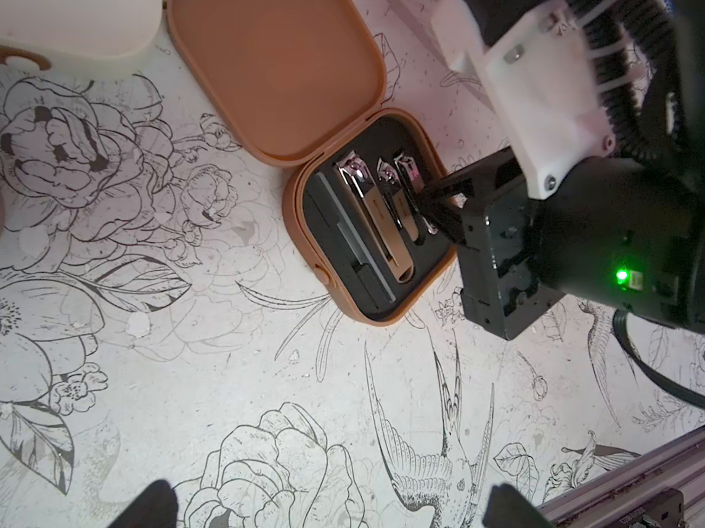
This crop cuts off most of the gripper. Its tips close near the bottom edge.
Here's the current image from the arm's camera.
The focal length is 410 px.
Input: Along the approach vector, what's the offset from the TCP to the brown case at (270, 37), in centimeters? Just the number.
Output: 20.7
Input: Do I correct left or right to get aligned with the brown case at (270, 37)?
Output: left
